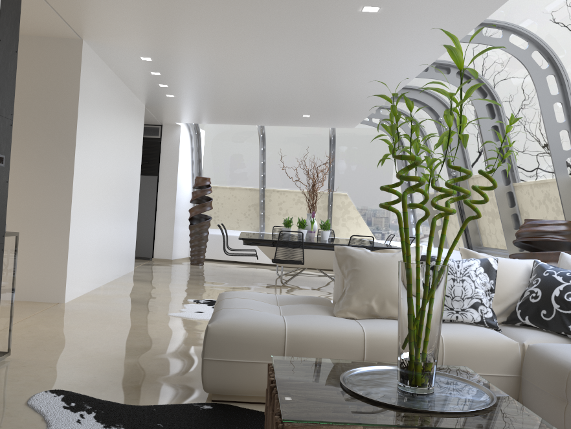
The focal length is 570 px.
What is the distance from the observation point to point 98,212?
7398mm

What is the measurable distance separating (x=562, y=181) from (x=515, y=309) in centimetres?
287

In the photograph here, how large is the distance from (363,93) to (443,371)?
5.92m

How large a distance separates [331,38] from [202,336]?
3.14 meters

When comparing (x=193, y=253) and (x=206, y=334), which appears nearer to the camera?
(x=206, y=334)

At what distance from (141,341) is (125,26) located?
3121 mm

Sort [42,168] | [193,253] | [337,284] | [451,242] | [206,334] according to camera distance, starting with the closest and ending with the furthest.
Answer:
1. [206,334]
2. [337,284]
3. [42,168]
4. [451,242]
5. [193,253]

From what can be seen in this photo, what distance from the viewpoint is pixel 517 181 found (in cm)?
755

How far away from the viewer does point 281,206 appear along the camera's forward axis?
1301 centimetres

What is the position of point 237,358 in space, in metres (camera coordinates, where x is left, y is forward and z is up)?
(0.27, 3.25, -0.81)

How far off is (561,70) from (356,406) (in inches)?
204

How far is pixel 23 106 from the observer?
621 centimetres

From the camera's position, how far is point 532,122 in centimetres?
688

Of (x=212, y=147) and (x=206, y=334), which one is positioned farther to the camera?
(x=212, y=147)

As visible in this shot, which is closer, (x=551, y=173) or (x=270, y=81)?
(x=551, y=173)

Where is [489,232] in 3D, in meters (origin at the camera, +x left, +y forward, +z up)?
(-3.06, 8.68, -0.28)

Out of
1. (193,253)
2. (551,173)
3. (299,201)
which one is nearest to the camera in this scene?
(551,173)

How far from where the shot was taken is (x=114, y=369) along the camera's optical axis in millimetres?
3845

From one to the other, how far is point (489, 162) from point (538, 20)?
2267mm

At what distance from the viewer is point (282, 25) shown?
213 inches

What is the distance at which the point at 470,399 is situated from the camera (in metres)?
2.28

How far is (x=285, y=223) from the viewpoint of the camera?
10.0 meters

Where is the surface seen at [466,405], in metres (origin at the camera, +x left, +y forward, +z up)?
(-0.69, 2.20, -0.72)
